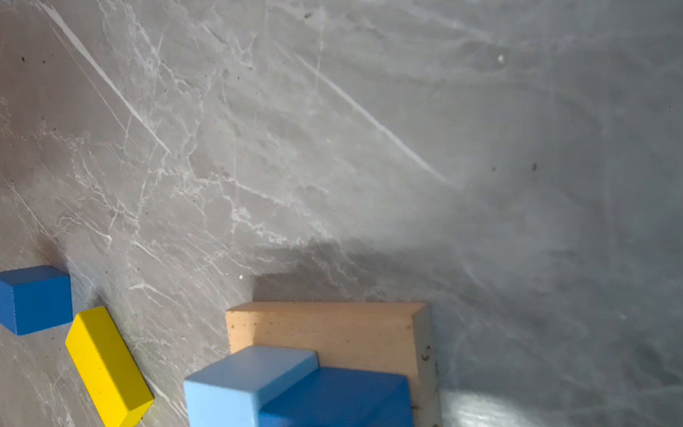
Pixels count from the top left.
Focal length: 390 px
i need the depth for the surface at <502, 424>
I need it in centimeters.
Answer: 10.5 centimeters
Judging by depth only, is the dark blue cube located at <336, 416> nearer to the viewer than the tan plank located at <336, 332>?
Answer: Yes
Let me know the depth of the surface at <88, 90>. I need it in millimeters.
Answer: 208 millimeters
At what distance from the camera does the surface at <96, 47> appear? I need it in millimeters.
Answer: 200 millimeters
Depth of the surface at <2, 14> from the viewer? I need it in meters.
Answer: 0.256 meters
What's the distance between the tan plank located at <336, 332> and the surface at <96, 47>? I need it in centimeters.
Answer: 18.4 centimeters
